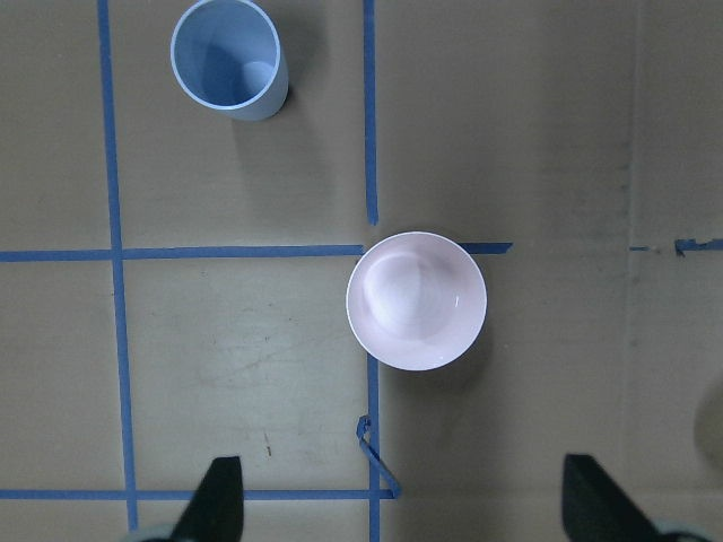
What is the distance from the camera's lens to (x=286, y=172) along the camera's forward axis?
18.80 inches

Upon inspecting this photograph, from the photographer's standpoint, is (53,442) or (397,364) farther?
(53,442)

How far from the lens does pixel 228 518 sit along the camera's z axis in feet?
0.43

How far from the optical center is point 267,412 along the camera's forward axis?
501mm

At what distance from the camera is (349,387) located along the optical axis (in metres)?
0.50

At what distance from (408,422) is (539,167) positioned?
267mm

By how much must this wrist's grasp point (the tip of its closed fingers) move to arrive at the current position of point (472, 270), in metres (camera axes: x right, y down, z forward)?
(0.079, -0.058, 0.284)

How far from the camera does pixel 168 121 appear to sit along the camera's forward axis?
1.558ft

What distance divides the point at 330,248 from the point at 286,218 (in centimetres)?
4.9

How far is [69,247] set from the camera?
0.49m

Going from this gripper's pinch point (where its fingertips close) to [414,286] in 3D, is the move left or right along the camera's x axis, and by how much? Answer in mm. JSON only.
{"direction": "right", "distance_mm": 32}

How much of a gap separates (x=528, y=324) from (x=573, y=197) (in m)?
0.12

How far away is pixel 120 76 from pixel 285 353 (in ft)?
0.97

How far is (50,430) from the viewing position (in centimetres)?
50.7

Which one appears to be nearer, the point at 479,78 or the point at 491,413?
the point at 479,78

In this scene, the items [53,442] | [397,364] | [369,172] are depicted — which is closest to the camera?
[397,364]

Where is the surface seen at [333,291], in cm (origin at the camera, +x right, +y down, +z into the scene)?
(-3.0, 2.0, 48.8)

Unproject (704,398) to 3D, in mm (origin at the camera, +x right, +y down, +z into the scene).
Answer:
(319, 121, 491)

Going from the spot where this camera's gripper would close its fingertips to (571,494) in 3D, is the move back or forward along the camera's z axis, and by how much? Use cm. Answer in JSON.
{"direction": "back", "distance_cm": 2.1}

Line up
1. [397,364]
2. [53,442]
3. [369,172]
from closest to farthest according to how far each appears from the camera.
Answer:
[397,364]
[369,172]
[53,442]

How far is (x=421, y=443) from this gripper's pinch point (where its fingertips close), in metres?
0.36

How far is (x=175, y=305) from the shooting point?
1.613ft

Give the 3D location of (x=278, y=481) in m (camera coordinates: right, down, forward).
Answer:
(-0.086, 0.206, 0.508)

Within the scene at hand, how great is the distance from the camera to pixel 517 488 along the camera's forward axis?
504 mm

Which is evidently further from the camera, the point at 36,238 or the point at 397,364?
the point at 36,238

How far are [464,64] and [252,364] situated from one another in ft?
1.10

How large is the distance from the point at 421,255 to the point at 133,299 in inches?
10.74
